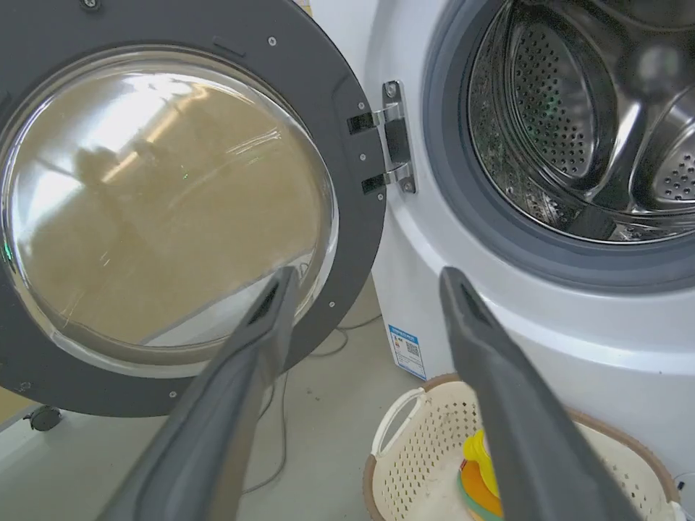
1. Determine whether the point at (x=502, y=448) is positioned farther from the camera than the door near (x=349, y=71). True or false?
false
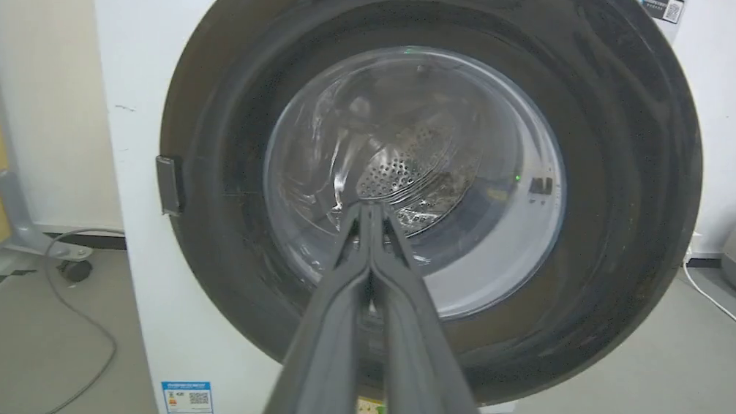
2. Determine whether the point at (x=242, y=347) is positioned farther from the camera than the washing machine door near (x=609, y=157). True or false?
true
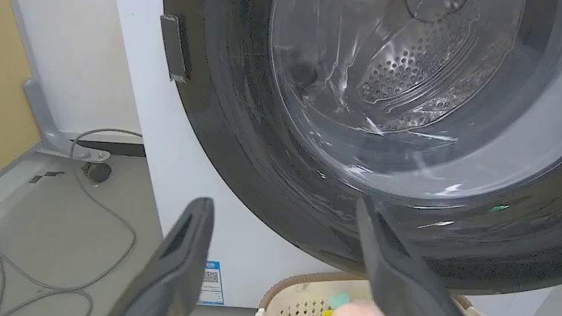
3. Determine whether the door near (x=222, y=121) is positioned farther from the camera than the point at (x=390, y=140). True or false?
false
